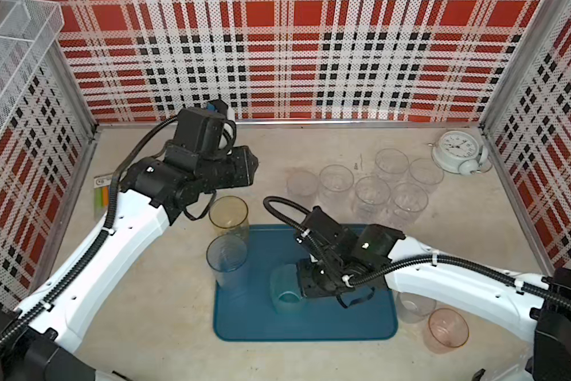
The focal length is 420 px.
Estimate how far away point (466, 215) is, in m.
1.04
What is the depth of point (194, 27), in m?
1.04
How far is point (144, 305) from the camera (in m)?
0.90
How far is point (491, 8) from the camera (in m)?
1.00
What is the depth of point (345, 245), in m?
0.63
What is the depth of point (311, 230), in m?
0.63
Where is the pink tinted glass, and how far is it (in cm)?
(445, 330), 85.5 cm
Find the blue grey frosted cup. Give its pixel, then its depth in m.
(237, 276), 0.889 m
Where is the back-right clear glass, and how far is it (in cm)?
(423, 171), 113.0 cm
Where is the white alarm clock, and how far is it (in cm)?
(458, 151), 110.8 cm
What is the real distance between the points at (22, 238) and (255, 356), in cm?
58.7
